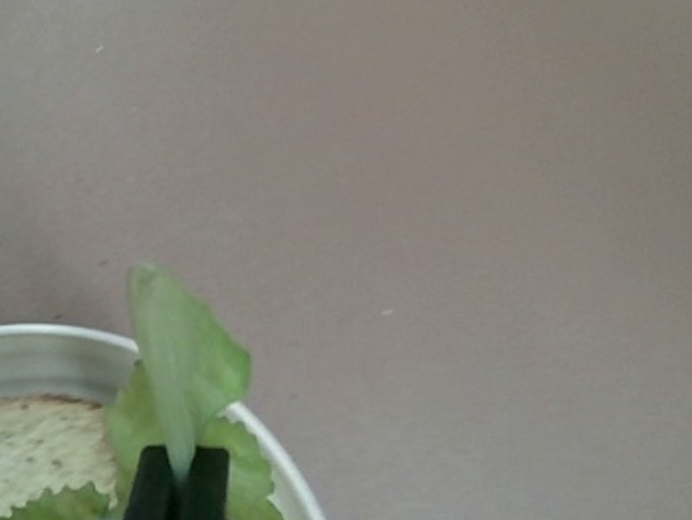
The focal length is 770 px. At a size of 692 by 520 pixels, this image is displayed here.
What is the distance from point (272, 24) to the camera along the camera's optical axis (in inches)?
12.42

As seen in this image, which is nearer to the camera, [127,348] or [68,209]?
[127,348]

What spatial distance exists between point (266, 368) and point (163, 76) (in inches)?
4.88

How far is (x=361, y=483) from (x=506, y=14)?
0.669 ft

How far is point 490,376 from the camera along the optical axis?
0.285m

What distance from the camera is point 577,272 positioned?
304mm

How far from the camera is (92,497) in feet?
0.616

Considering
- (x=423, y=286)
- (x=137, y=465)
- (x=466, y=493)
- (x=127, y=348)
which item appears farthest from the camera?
(x=423, y=286)

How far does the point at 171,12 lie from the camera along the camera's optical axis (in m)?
0.309

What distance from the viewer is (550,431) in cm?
28.3

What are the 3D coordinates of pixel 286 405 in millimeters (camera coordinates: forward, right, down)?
(269, -21, 50)

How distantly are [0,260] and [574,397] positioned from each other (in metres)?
0.212

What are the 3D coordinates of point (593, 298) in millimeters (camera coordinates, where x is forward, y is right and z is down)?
(302, 91, 14)

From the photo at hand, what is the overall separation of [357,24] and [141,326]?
0.692ft

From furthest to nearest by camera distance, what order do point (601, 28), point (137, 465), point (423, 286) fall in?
1. point (601, 28)
2. point (423, 286)
3. point (137, 465)

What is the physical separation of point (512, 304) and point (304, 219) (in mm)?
83

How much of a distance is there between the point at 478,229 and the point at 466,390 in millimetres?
62

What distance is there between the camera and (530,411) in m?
0.284

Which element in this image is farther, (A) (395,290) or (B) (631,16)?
(B) (631,16)

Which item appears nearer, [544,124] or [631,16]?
[544,124]

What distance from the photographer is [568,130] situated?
0.323 meters

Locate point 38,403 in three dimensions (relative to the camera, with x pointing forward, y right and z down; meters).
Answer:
(0.234, -0.097, 0.046)

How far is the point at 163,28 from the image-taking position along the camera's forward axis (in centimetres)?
30.7
